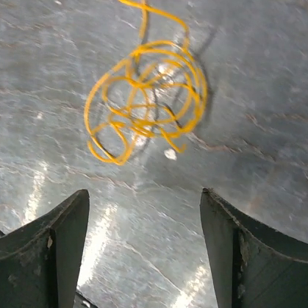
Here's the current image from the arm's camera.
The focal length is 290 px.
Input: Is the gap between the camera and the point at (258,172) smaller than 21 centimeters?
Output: yes
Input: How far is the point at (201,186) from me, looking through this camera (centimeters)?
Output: The point at (201,186) sits about 16.5 centimeters away.
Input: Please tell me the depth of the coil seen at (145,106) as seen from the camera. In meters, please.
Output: Roughly 0.166 meters from the viewpoint.
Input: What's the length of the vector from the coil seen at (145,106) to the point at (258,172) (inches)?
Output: Somewhere around 2.8 inches.
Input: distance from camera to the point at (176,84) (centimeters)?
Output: It's about 15.6 centimeters away.
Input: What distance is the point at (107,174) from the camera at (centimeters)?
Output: I'd estimate 18.9 centimeters.
